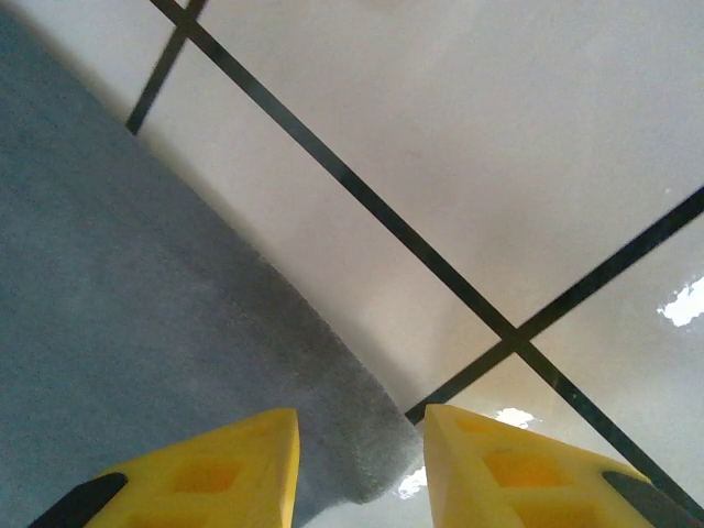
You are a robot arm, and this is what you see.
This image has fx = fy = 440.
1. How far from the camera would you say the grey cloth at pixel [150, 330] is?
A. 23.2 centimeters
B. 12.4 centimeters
B
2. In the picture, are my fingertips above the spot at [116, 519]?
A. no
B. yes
B
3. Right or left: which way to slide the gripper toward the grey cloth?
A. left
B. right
A
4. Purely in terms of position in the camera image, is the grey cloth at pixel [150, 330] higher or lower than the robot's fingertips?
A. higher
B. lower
A
